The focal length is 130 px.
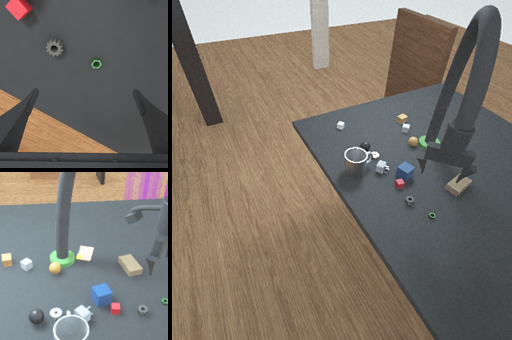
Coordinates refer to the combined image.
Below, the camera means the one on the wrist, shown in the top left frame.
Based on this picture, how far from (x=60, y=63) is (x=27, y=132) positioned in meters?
1.968

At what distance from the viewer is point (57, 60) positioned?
273 mm

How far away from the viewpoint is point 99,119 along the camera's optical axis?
0.387 meters

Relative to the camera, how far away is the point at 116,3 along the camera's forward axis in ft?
0.685

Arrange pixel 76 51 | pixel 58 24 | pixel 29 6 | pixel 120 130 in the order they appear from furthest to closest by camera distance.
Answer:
pixel 120 130 → pixel 76 51 → pixel 58 24 → pixel 29 6

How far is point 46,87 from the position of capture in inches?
12.58

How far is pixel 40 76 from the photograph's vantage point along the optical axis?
300 mm

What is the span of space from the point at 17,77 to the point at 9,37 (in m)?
0.091

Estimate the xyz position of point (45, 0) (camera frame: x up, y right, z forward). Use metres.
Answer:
(0.133, -0.061, 0.209)

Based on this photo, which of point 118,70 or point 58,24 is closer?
point 58,24

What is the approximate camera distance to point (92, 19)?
0.735ft

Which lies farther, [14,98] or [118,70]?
[14,98]

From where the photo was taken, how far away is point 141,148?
19.05 inches

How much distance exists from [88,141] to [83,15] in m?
2.074

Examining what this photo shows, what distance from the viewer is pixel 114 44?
249 millimetres

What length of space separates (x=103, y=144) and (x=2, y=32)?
1.465 ft

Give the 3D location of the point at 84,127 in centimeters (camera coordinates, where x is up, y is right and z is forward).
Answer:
(-13.7, 0.2, 41.5)
